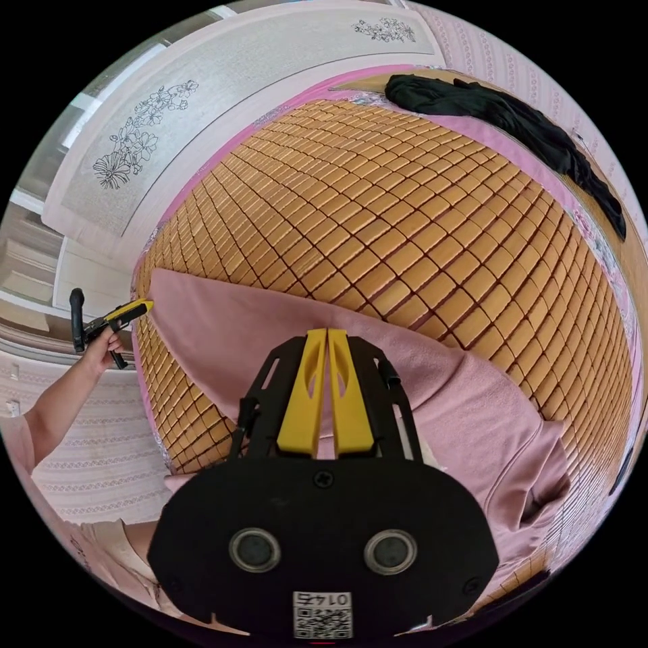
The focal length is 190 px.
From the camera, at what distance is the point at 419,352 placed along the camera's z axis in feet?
0.467

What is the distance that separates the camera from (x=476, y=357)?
0.412ft

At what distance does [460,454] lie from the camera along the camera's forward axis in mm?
120
